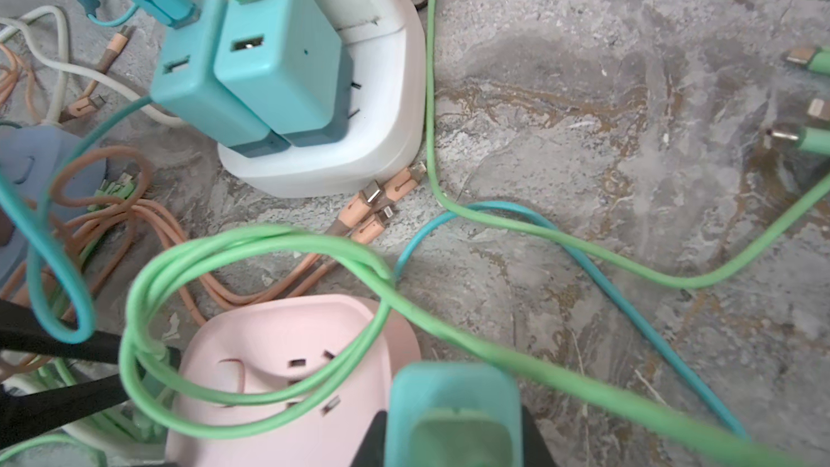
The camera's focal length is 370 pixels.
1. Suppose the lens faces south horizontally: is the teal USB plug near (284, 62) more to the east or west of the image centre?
east
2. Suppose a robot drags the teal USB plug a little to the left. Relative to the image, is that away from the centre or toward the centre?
away from the centre
